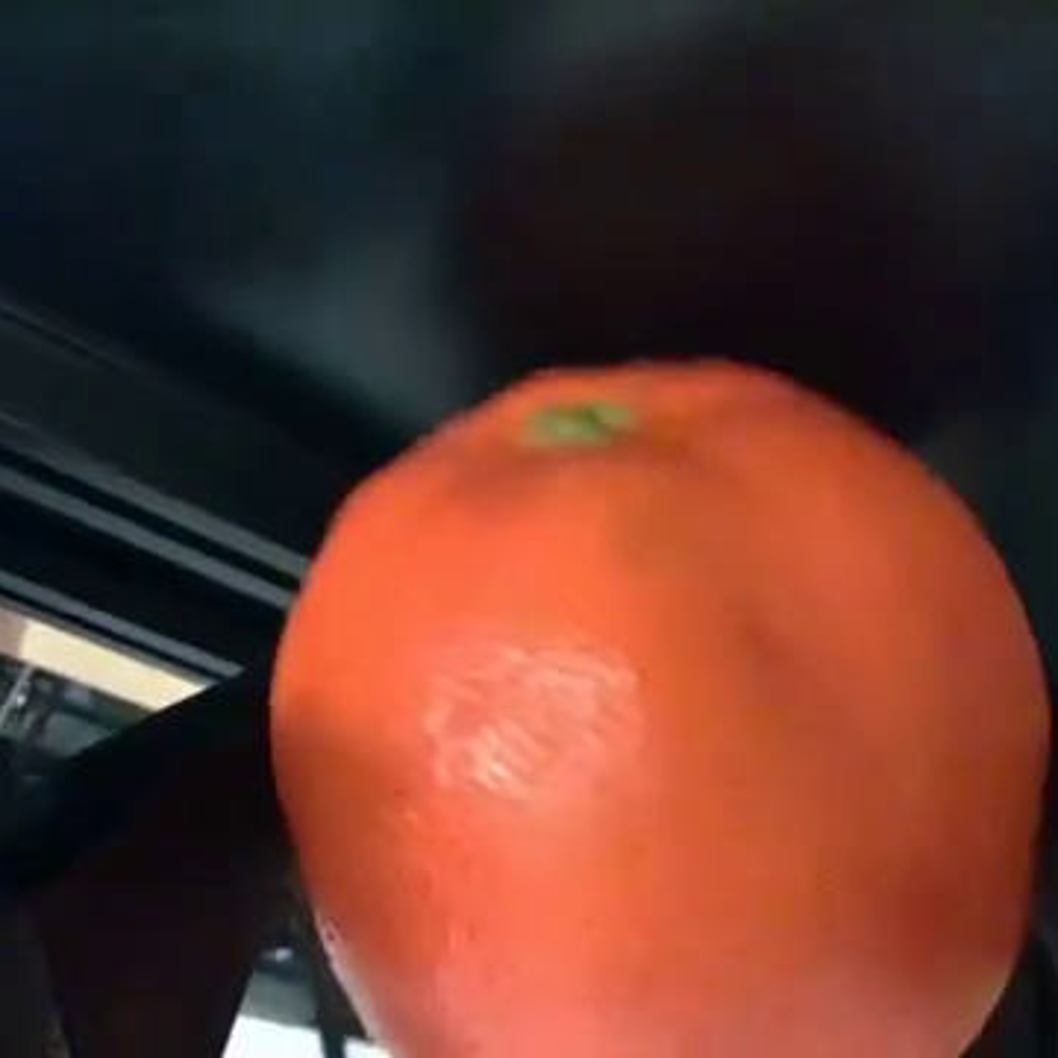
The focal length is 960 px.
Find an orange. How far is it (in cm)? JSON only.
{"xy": [659, 700], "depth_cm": 6.6}
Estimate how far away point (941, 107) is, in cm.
7.2
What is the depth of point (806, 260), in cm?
8.7
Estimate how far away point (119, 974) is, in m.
0.07
